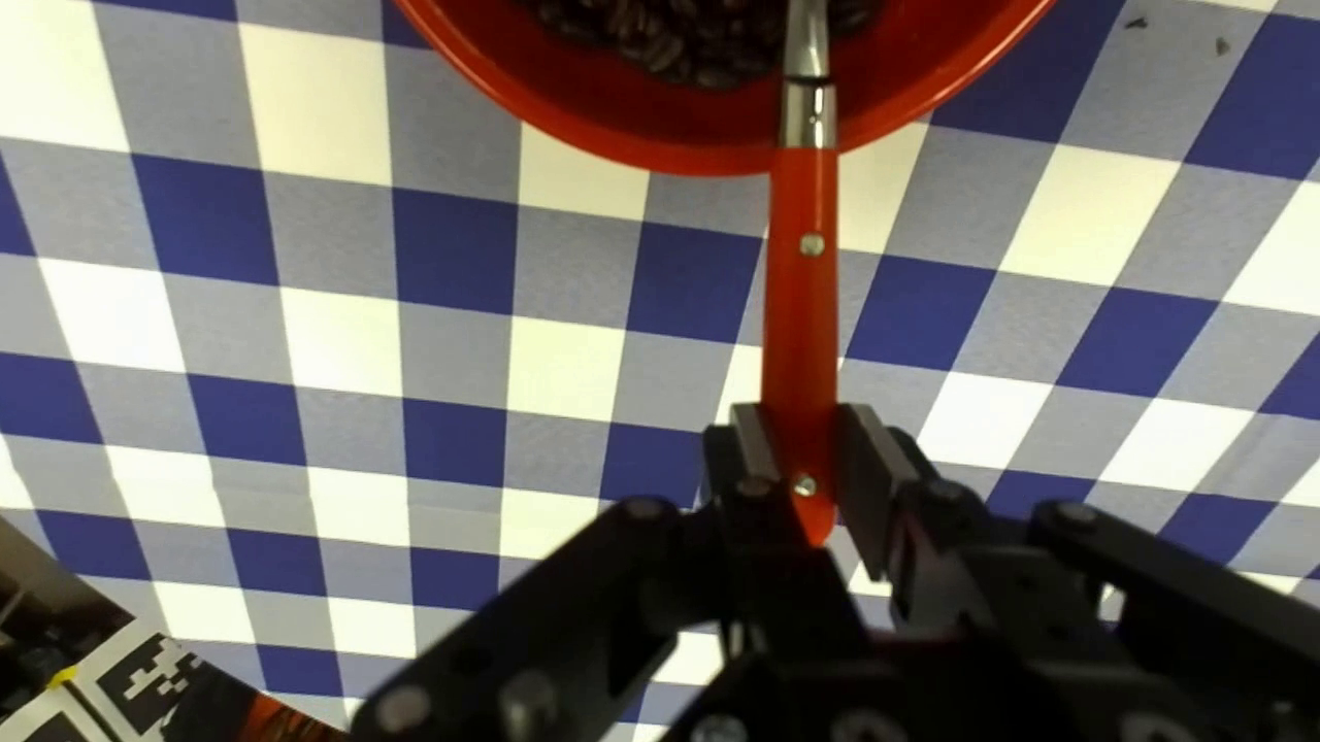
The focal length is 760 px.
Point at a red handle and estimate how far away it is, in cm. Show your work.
Position in the image: (799, 362)
Endpoints: (763, 345), (836, 347)
Size in the image = sqrt((836 - 763)**2 + (347 - 345)**2) = 73 px
Real size ~ 1.5 cm
Depth = focal length * real size / size in the image = 760 * 1.5 / 73 = 15.6 cm
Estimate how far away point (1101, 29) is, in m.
0.212
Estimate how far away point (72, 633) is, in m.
1.507
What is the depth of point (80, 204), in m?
0.250
